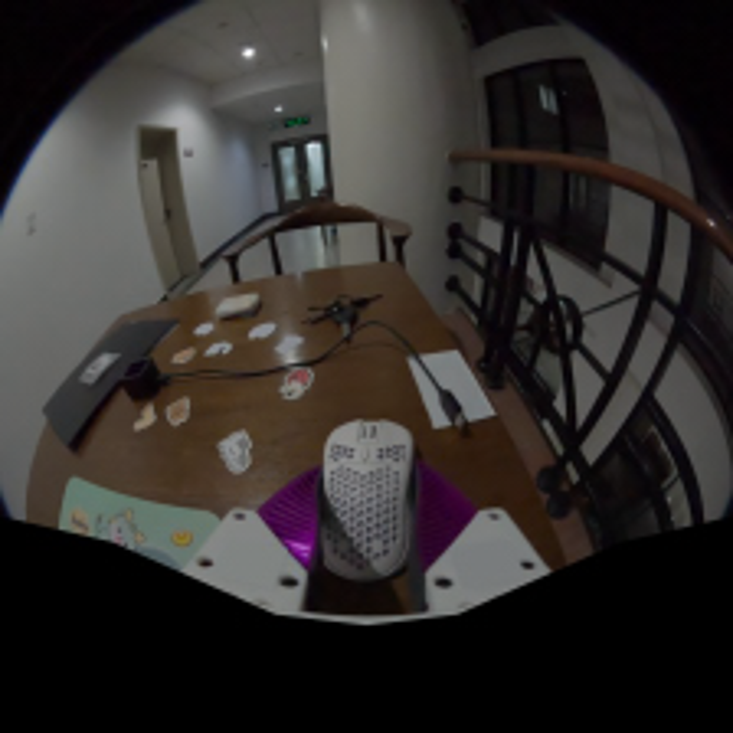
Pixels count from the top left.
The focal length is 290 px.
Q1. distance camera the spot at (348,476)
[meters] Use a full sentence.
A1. Measured from the camera, the spot at (348,476) is 0.15 m away.

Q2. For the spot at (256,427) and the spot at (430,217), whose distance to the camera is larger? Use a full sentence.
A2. Of the spot at (256,427) and the spot at (430,217), the more remote from the camera is the spot at (430,217).

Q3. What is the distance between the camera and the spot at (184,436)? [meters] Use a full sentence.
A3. The spot at (184,436) is at a depth of 0.24 m.

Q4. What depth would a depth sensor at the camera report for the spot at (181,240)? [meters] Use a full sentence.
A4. The distance between the lens and the spot at (181,240) is 2.79 m.

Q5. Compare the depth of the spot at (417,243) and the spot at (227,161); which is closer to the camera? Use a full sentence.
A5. Between the spot at (227,161) and the spot at (417,243), the nearer to the camera turns out to be the spot at (417,243).

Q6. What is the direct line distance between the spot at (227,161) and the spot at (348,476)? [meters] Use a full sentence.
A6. The Euclidean distance from the spot at (227,161) to the spot at (348,476) measures 5.42 m.

